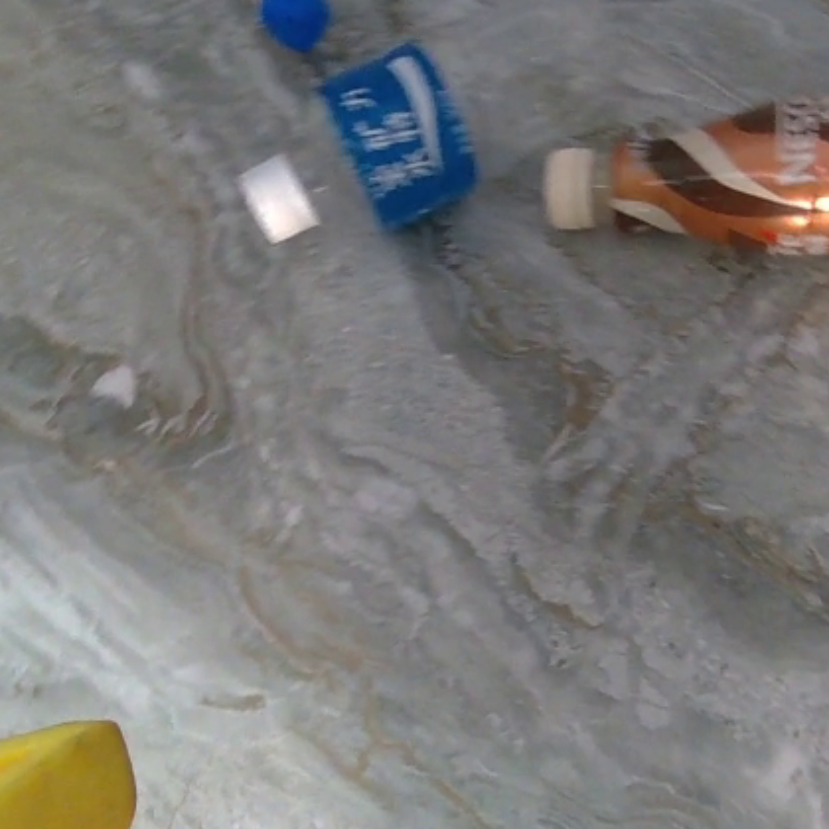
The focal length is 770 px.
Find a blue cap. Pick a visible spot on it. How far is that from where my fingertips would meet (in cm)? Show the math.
Where the fingertips would meet: pixel (510, 754), depth ≈ 9.3 cm
Blue cap: pixel (308, 22), depth ≈ 36.2 cm
Ahead = object depth - fingertip depth = 36.2 - 9.3 = 26.9 cm
Right of the fingertips ≈ -9.2 cm
Down from the fingertips ≈ -24.4 cm
Total distance = √(ahead² + right² + down²) = √(26.9² + (-9.2)² + (-24.4)²) = 37.5 cm
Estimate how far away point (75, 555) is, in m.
0.304
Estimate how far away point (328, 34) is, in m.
0.396
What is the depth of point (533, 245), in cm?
33.6
